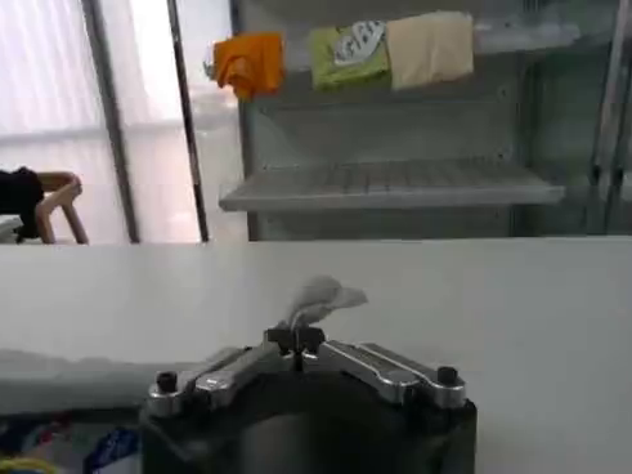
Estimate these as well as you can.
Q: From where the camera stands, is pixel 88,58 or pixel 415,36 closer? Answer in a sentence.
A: The nearer one is pixel 415,36.
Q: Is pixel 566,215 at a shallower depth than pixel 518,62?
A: Yes
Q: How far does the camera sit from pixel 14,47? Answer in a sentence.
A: It's about 1822 mm away.
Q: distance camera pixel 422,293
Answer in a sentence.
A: It's about 481 mm away.
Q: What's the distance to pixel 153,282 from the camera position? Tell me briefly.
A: 547 mm or so.
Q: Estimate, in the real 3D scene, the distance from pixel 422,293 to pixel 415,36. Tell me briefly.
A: Roughly 779 mm in a straight line.
